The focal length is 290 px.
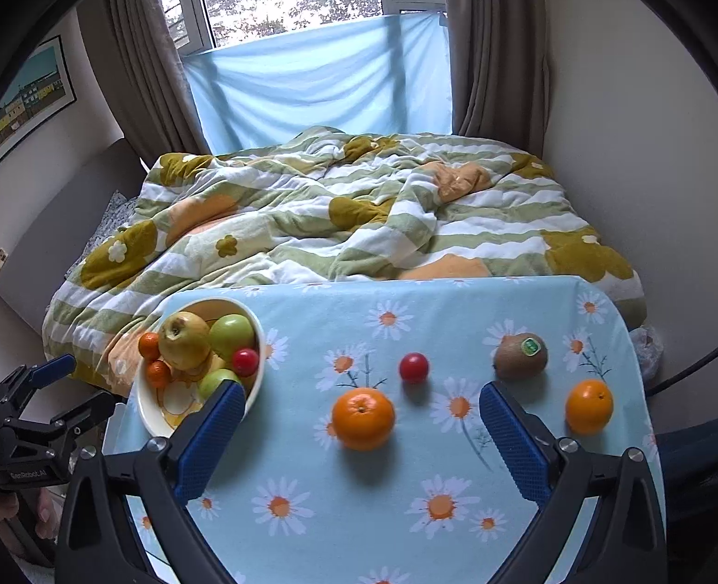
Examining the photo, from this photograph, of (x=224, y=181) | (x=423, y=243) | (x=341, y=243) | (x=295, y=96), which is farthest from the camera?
(x=295, y=96)

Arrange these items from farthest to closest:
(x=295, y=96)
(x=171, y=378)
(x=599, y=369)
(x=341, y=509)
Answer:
1. (x=295, y=96)
2. (x=171, y=378)
3. (x=599, y=369)
4. (x=341, y=509)

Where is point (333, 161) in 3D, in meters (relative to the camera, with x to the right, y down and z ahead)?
(-0.096, -0.494, 0.991)

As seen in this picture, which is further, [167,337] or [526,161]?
[526,161]

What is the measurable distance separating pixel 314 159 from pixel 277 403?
924 mm

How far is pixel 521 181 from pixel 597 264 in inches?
18.59

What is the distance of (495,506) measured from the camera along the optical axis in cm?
18.6

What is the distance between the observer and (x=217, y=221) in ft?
2.566

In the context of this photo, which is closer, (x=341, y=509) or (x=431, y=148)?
(x=341, y=509)

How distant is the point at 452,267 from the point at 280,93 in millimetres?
1264

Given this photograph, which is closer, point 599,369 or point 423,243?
point 599,369

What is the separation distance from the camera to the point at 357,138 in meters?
1.071

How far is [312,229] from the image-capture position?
73.3cm

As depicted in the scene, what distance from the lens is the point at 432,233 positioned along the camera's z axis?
0.681 meters

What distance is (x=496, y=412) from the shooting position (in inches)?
3.67

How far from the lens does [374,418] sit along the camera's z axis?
0.223 m

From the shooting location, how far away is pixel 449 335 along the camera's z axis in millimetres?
311

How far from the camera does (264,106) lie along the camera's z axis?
3.904 ft

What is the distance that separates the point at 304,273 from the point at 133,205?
3.512 ft

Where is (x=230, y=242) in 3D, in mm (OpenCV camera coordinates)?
(-352, -137, 718)

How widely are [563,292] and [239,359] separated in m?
0.418

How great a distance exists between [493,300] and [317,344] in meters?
0.225

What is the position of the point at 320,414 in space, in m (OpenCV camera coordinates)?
(-0.040, 0.125, 0.272)
